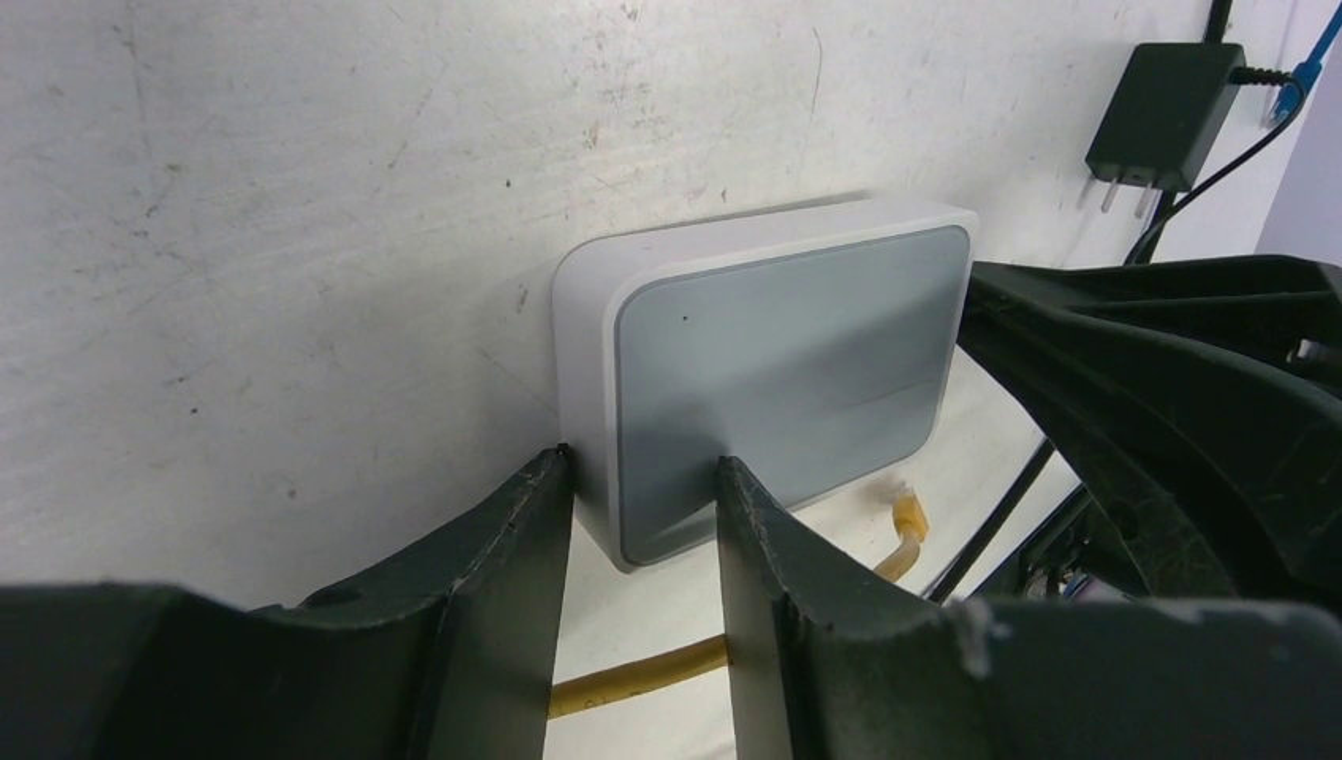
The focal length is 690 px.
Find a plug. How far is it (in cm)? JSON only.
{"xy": [1171, 98], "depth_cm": 25.9}
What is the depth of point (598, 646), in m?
0.19
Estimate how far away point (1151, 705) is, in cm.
3.0
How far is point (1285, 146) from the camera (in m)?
0.49
